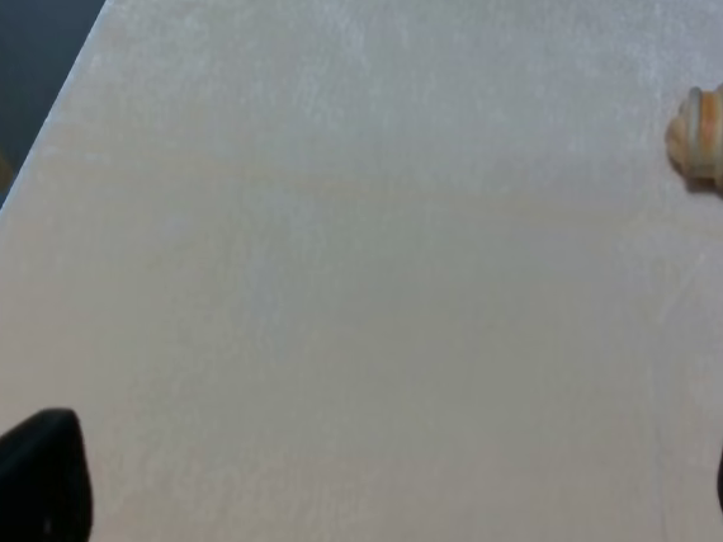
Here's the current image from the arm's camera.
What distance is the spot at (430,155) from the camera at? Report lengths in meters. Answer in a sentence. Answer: In camera coordinates, the spot at (430,155) has a depth of 0.466 m.
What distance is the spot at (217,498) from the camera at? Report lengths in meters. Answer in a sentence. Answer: In camera coordinates, the spot at (217,498) has a depth of 0.341 m.
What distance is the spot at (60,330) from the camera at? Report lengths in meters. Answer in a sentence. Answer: In camera coordinates, the spot at (60,330) has a depth of 0.396 m.
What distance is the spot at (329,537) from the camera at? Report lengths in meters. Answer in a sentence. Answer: In camera coordinates, the spot at (329,537) has a depth of 0.329 m.
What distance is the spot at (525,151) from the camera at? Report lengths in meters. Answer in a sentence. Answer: In camera coordinates, the spot at (525,151) has a depth of 0.466 m.
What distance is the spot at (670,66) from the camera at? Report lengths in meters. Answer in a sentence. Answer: In camera coordinates, the spot at (670,66) has a depth of 0.508 m.
